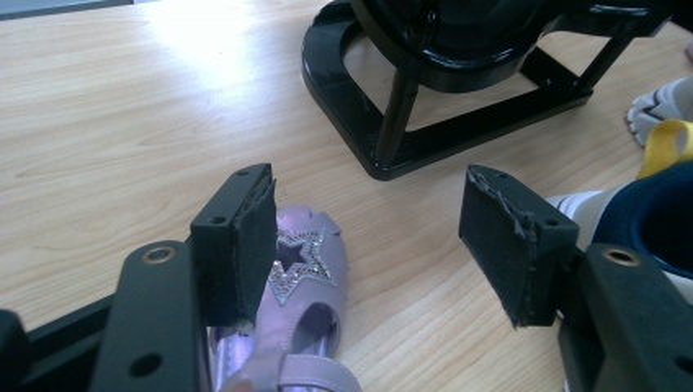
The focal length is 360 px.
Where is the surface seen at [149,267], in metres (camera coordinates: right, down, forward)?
(-0.038, 0.014, 0.068)

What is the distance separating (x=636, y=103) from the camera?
1.150 ft

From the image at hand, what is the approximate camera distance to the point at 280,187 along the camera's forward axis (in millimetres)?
256

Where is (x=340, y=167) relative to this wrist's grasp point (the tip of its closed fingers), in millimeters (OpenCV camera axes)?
(-9, -17, 166)

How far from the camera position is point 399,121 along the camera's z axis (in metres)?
0.233

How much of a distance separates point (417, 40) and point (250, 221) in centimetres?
14.7

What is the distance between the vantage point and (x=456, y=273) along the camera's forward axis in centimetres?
23.3

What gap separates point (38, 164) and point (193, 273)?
0.255 metres

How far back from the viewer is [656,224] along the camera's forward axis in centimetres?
18.0

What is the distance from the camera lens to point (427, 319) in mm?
213

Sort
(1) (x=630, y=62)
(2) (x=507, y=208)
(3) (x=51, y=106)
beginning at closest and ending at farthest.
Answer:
(2) (x=507, y=208), (3) (x=51, y=106), (1) (x=630, y=62)

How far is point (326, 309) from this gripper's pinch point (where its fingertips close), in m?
0.085

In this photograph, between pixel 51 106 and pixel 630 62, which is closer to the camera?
pixel 51 106

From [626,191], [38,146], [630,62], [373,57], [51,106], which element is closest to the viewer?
[626,191]

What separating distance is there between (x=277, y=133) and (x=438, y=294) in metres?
0.173

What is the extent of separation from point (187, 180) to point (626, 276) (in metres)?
0.248

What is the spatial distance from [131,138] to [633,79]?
519 millimetres

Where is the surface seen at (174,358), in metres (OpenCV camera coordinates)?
(-0.024, 0.023, 0.049)

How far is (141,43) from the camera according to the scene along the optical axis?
0.333 m

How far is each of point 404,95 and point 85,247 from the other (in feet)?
0.702

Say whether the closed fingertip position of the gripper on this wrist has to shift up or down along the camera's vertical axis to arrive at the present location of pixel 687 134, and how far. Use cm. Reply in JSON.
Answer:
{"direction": "up", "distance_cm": 2.6}

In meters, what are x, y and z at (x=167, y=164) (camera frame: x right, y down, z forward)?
(-0.129, -0.023, 0.255)

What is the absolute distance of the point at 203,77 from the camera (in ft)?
1.031

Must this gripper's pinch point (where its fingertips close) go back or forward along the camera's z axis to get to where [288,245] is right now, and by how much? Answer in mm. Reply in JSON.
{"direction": "forward", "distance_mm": 71}

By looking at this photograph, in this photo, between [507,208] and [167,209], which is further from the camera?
[167,209]

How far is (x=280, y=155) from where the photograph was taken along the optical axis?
0.273m
